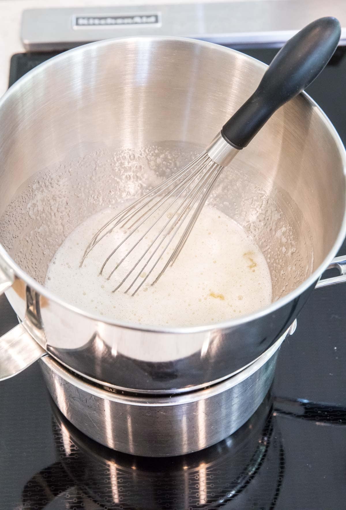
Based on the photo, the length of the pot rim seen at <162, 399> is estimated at 149 millimeters.
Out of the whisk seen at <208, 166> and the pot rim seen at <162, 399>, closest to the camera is the pot rim.
